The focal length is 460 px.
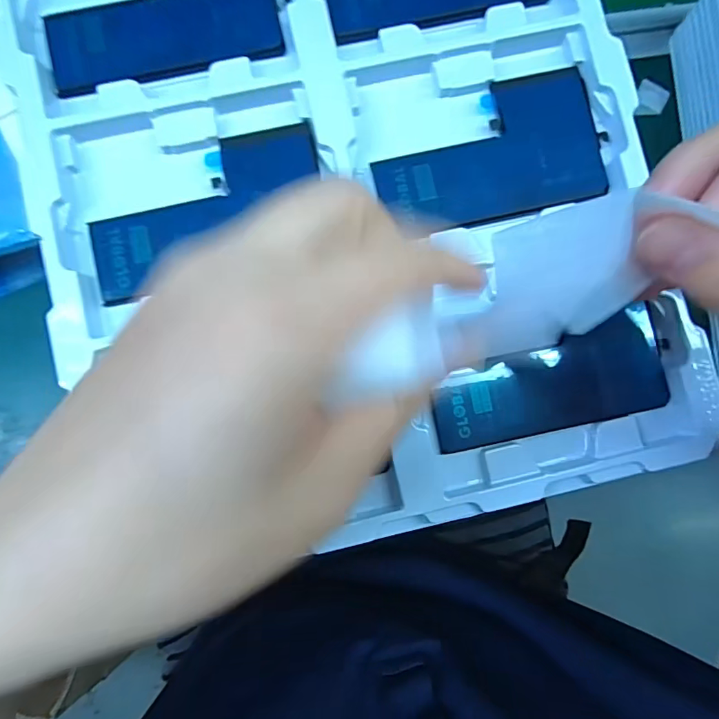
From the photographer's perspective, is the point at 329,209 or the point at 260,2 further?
the point at 260,2

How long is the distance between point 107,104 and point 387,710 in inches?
12.22

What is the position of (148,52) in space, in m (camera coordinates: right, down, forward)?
(-0.099, -0.145, 0.234)

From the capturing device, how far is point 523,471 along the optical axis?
0.669 feet

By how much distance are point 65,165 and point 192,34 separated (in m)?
0.087

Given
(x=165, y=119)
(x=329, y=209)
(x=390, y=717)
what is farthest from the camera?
(x=165, y=119)

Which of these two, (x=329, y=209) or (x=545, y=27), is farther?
(x=545, y=27)

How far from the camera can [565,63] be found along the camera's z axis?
0.230 m

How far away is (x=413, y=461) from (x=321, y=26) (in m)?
0.206

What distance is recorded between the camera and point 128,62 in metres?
0.232

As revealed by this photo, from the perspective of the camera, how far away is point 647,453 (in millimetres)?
202

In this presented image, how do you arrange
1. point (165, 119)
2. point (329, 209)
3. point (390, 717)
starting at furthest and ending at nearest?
point (165, 119) → point (390, 717) → point (329, 209)

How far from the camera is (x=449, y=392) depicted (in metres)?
0.209

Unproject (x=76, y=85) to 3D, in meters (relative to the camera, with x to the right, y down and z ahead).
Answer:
(-0.131, -0.127, 0.230)

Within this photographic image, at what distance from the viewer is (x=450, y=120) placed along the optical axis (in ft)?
0.753

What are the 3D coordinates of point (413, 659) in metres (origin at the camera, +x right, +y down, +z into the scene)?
(0.029, 0.154, 0.228)

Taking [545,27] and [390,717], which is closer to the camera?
[390,717]

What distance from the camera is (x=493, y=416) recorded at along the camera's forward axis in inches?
8.22

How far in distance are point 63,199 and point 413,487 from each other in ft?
0.667

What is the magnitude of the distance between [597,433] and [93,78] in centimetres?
28.7

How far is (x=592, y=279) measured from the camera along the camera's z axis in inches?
5.54

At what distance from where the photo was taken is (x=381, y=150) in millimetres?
228

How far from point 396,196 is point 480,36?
88 millimetres
